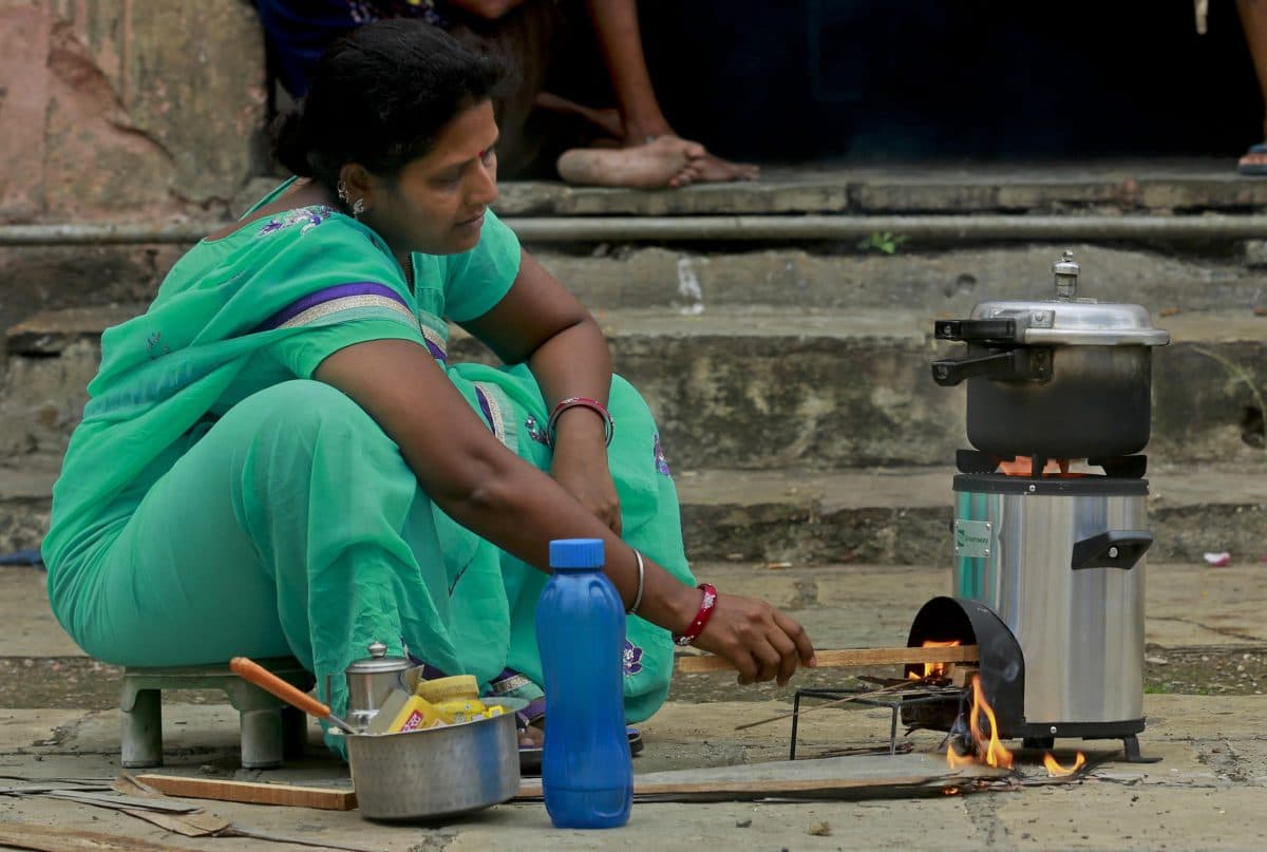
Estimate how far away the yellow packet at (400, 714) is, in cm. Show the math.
Edges: (366, 732), (442, 720)
Actual size ≈ 9.3 cm
Size in pixels = sqrt((442 - 366)^2 + (732 - 720)^2) = 77 px
Focal length ≈ 3730 px
Depth = focal length * actual size / size in pixels = 3730 * 9.3 / 77 = 450.5 cm
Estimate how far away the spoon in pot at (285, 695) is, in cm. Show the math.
Edges: (230, 661), (355, 730)
Actual size ≈ 17.0 cm
Size in pixels = sqrt((355 - 230)^2 + (730 - 661)^2) = 143 px
Depth = focal length * actual size / size in pixels = 3730 * 17.0 / 143 = 443.4 cm
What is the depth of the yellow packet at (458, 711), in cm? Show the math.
Edges: (437, 715), (485, 707)
Actual size ≈ 5.9 cm
Size in pixels = sqrt((485 - 437)^2 + (715 - 707)^2) = 49 px
Depth = focal length * actual size / size in pixels = 3730 * 5.9 / 49 = 449.1 cm
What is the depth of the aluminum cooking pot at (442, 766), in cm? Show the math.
Edges: (352, 782), (519, 758)
Actual size ≈ 20.5 cm
Size in pixels = sqrt((519 - 352)^2 + (782 - 758)^2) = 169 px
Depth = focal length * actual size / size in pixels = 3730 * 20.5 / 169 = 452.5 cm
